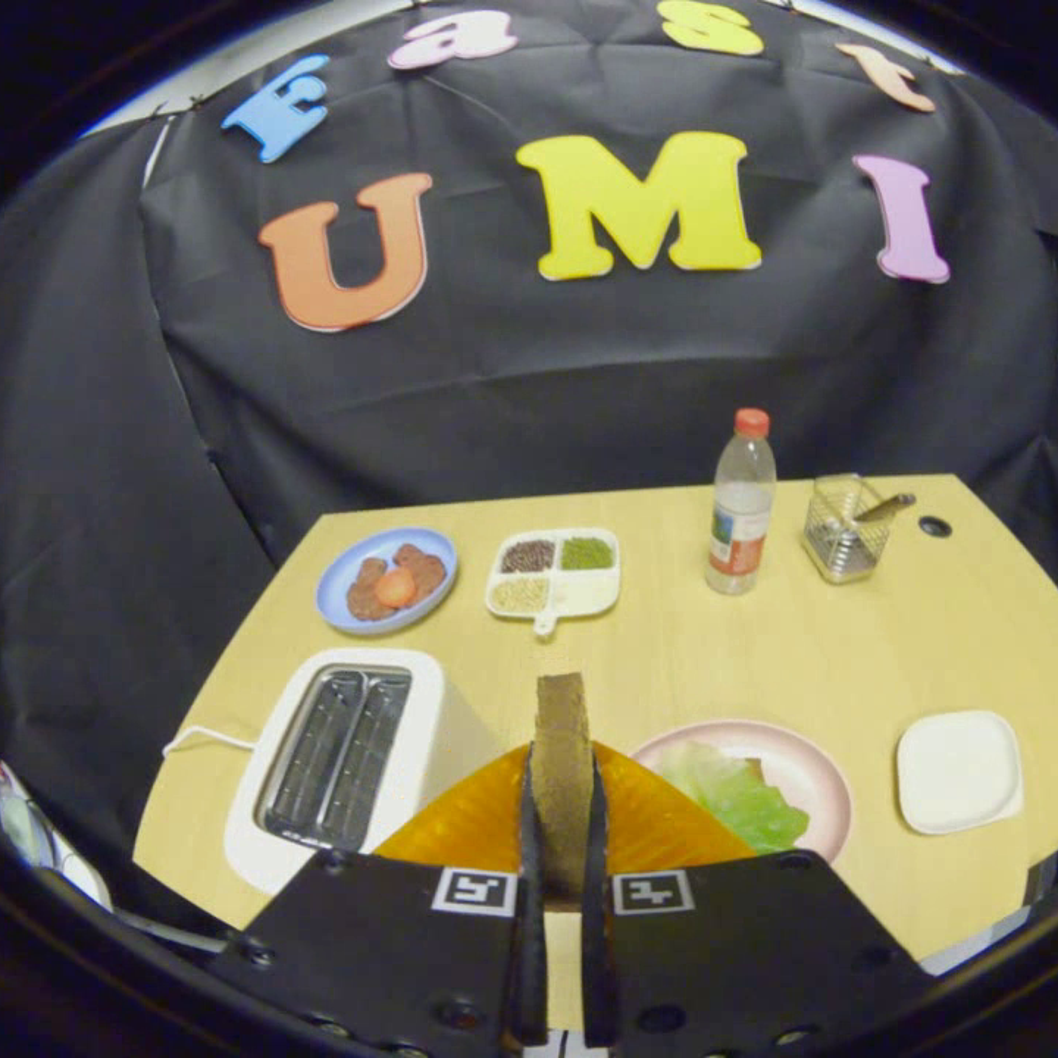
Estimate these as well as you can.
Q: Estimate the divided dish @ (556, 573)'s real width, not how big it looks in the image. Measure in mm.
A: Something like 162 mm.
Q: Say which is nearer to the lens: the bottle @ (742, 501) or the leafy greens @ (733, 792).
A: That would be the leafy greens.
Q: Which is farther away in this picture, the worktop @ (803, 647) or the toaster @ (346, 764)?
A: It's the worktop.
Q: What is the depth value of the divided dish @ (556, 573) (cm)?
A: Depth: 57.4 cm.
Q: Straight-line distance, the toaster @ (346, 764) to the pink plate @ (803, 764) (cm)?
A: Around 34.8 cm.
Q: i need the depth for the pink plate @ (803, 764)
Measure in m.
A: The pink plate @ (803, 764) sits about 0.323 m away.
